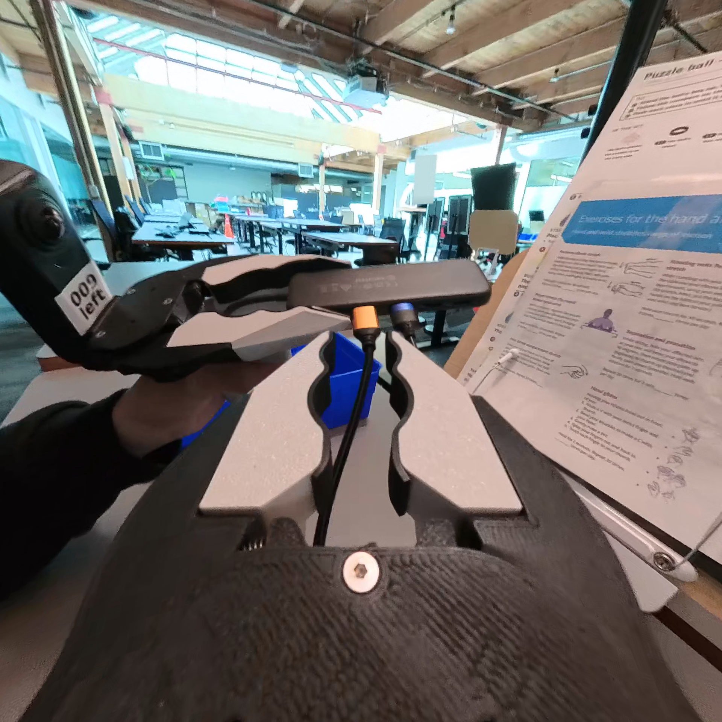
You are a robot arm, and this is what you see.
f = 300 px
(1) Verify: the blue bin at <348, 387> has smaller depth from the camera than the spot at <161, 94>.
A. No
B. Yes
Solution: B
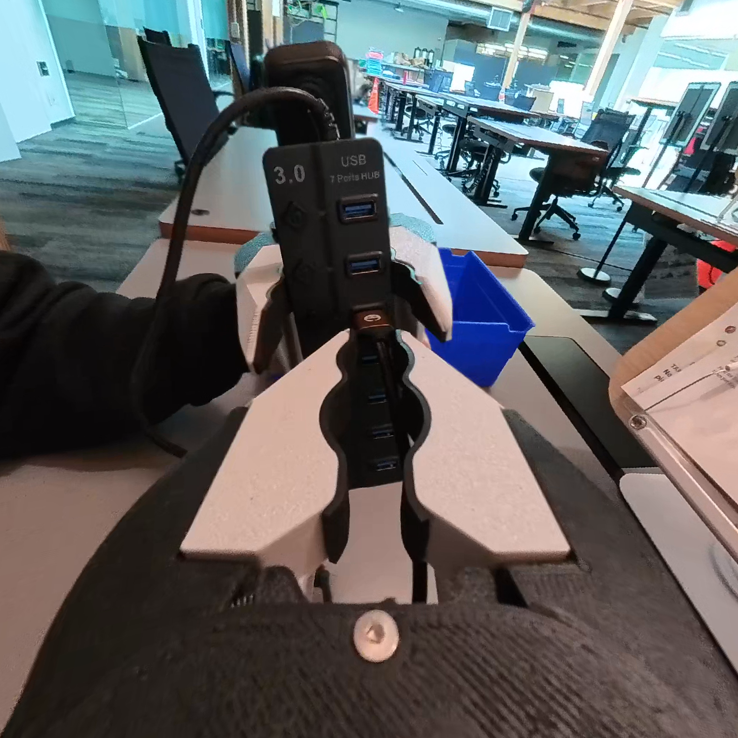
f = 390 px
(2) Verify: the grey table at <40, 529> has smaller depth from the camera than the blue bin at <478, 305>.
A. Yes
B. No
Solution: A
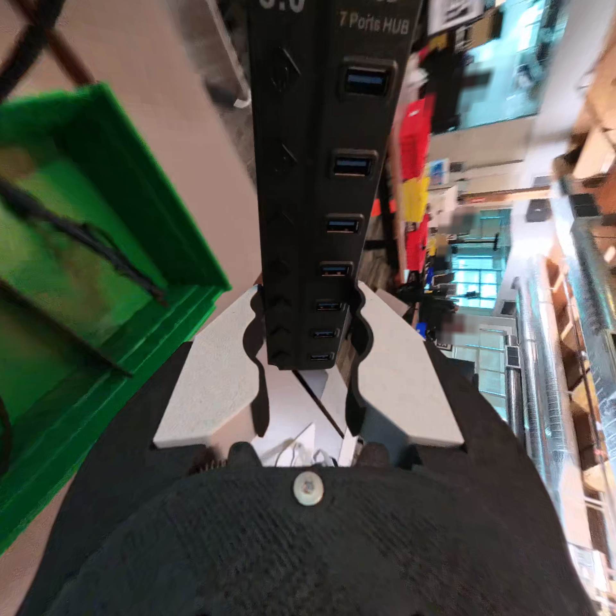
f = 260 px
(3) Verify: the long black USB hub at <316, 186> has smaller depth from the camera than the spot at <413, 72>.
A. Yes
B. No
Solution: A
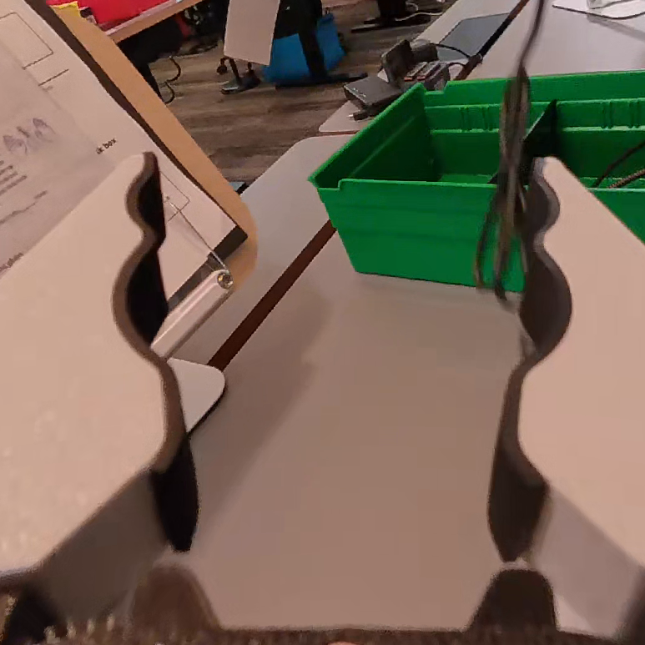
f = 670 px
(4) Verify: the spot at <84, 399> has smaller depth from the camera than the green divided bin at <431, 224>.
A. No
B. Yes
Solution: B
